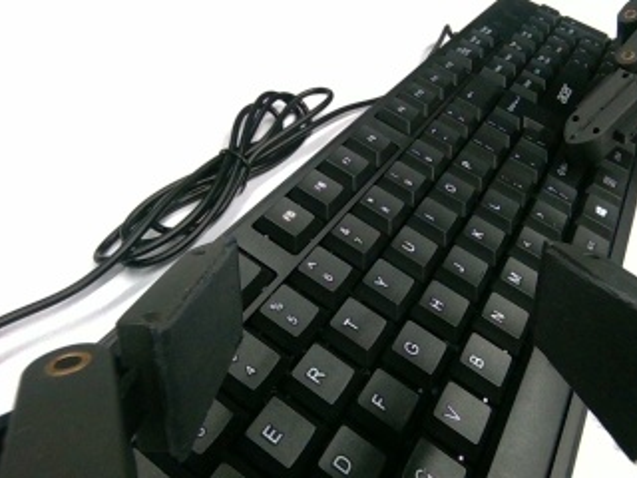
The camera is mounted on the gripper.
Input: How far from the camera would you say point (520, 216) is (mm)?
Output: 174 mm
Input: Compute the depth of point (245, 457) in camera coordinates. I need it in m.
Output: 0.110 m
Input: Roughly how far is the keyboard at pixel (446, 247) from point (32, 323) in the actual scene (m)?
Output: 0.142 m
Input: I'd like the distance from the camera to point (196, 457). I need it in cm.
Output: 10.6 cm
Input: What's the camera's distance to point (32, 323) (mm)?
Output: 143 mm
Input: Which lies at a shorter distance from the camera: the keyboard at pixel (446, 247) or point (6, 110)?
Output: The keyboard at pixel (446, 247)
